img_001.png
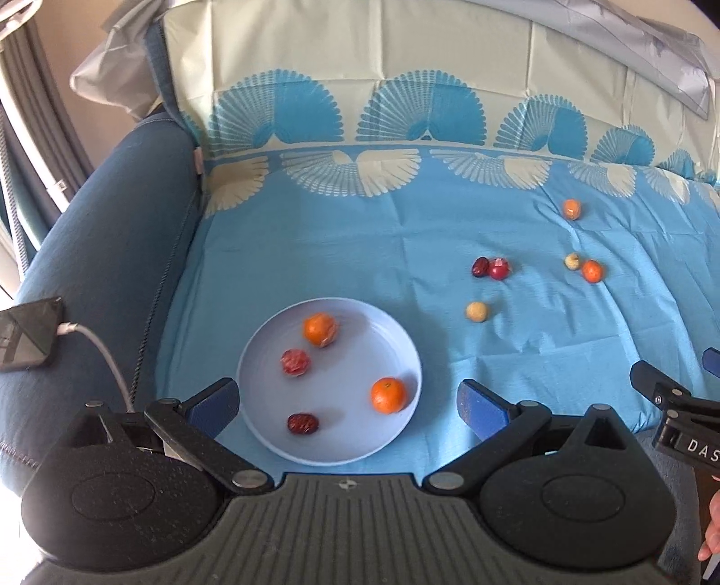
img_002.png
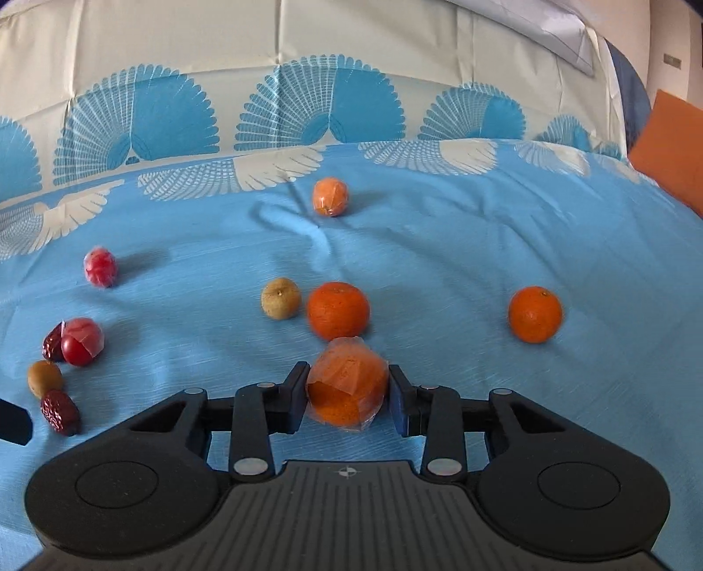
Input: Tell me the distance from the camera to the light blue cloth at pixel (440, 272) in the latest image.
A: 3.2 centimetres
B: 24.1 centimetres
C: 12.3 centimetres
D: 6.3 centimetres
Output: B
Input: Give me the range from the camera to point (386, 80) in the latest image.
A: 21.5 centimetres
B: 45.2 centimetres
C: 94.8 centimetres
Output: B
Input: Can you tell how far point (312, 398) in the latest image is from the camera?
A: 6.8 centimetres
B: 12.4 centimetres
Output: B
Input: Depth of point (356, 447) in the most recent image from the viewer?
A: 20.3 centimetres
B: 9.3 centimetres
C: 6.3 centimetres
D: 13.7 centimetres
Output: D
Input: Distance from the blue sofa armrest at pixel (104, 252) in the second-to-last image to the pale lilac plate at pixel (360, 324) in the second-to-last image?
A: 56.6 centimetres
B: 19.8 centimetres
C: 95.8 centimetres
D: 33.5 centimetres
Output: D
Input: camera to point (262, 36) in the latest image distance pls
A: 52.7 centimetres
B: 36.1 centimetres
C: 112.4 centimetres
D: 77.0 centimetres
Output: B
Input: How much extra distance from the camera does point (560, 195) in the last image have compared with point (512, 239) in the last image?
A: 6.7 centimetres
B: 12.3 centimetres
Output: B
